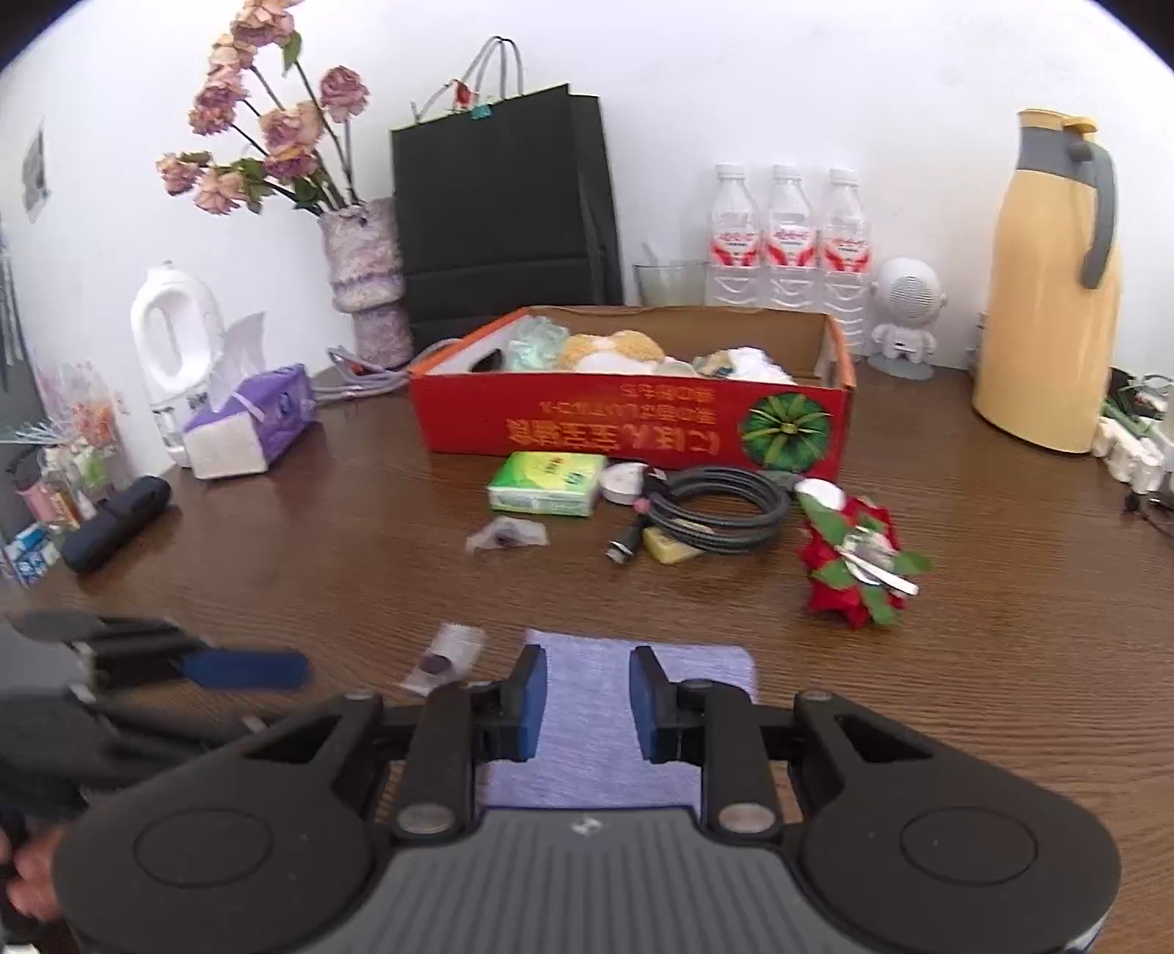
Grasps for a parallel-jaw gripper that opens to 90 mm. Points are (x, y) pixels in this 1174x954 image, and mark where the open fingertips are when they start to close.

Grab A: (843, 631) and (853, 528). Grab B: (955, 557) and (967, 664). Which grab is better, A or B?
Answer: A

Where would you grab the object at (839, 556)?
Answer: [[776, 578], [938, 569]]

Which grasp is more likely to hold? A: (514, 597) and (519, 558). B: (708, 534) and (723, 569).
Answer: B

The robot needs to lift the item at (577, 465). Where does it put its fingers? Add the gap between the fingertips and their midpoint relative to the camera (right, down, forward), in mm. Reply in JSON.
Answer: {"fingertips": [[480, 498], [609, 512]], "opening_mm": 90, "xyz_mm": [-31, -15, 343]}

